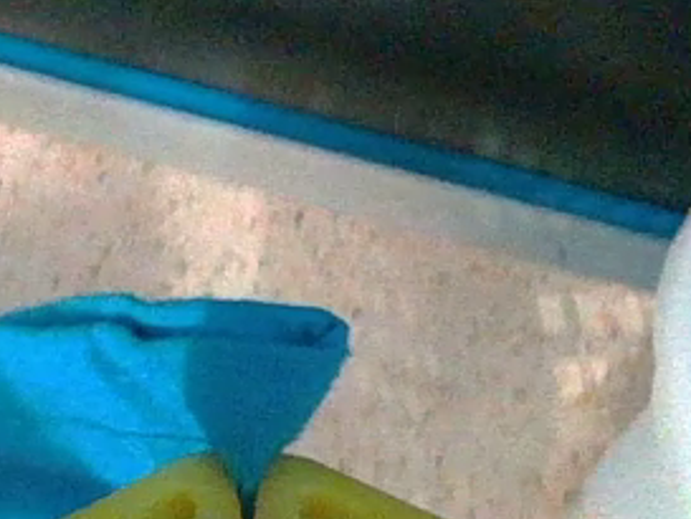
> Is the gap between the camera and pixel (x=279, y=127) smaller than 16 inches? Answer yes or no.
Yes
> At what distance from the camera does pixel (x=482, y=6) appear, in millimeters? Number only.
210
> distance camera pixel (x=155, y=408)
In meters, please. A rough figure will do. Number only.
0.19
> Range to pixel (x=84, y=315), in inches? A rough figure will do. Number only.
8
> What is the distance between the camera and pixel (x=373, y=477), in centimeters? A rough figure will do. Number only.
22
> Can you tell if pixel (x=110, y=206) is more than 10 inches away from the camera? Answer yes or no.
No
